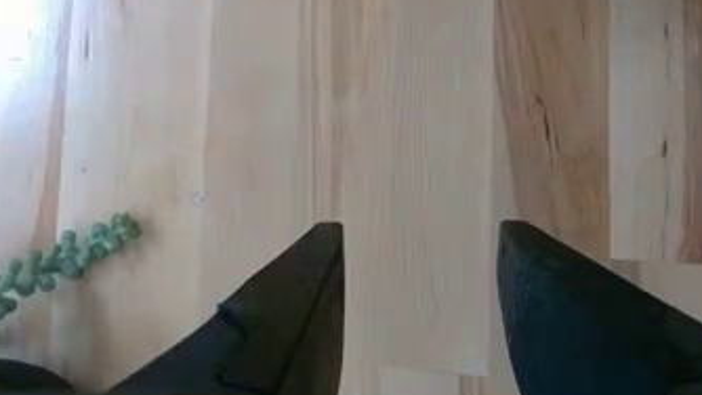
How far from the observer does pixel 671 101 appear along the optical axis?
9.65 inches

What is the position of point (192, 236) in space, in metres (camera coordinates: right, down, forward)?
(-0.075, 0.018, 0.326)

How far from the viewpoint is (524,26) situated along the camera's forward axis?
10.51 inches

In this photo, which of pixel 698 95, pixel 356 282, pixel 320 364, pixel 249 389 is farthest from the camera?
pixel 356 282

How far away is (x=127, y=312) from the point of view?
0.339 meters

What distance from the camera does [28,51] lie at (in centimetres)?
37.0

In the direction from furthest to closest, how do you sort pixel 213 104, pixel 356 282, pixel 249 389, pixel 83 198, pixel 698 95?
pixel 83 198
pixel 213 104
pixel 356 282
pixel 698 95
pixel 249 389

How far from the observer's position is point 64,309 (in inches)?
13.93

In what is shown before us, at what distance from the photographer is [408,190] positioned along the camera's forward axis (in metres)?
0.284

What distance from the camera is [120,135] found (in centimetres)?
34.4

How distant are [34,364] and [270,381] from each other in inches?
12.84

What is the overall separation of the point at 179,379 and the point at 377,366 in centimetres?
23.4

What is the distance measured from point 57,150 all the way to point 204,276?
0.367 feet

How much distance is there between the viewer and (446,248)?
0.911 feet

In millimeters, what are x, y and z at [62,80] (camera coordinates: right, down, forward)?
(-154, -62, 360)

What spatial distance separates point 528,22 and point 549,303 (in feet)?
0.673

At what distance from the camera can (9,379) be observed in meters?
0.314

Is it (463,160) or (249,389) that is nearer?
(249,389)

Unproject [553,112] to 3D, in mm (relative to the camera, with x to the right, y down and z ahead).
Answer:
(79, -33, 262)

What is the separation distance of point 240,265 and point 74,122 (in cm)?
12.4

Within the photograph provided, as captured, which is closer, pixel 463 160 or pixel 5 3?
pixel 463 160

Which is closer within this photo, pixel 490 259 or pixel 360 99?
pixel 490 259

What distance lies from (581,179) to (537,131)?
0.082ft
